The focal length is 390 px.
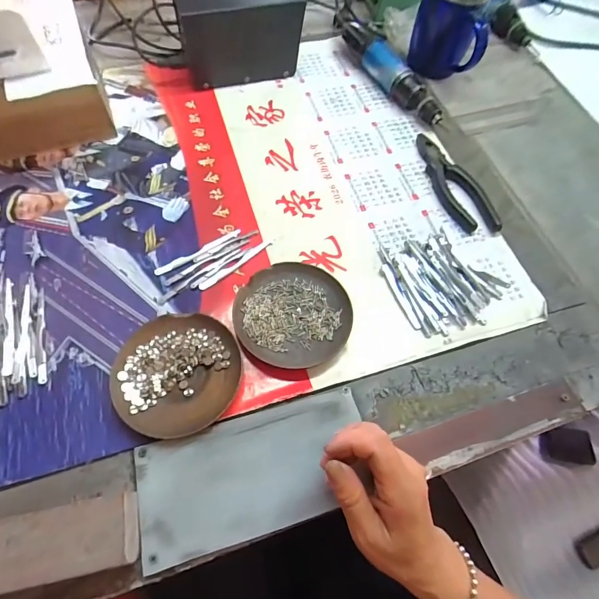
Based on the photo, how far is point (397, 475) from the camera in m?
0.26

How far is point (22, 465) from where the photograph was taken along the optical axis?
12.89 inches

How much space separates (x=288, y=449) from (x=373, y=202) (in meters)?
0.31

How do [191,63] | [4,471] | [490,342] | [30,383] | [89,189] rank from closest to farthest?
[4,471] → [30,383] → [490,342] → [89,189] → [191,63]

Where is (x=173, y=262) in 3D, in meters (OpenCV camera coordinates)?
(-0.139, -0.041, 0.426)

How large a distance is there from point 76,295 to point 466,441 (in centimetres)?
41.1

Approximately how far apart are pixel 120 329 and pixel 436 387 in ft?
1.04

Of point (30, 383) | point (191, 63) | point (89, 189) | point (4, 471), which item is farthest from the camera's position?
point (191, 63)

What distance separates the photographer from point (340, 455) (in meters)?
0.28

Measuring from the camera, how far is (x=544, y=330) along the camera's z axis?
41.7cm

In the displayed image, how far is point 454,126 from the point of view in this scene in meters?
0.55

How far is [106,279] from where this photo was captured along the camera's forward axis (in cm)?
41.6

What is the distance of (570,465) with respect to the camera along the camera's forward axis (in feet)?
2.88

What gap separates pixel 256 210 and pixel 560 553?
94.5cm

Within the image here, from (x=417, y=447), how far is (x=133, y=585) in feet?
0.83

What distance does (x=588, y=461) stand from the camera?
2.878 ft

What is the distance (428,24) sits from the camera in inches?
22.26

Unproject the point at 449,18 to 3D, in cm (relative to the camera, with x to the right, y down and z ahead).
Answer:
(21.1, -39.5, 54.7)

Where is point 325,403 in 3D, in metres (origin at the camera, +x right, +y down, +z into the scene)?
(0.024, 0.095, 0.357)

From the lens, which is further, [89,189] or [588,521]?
[588,521]

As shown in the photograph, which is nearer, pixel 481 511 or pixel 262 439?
pixel 262 439

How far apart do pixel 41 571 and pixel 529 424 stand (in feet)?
1.35

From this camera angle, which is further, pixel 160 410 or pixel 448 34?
pixel 448 34
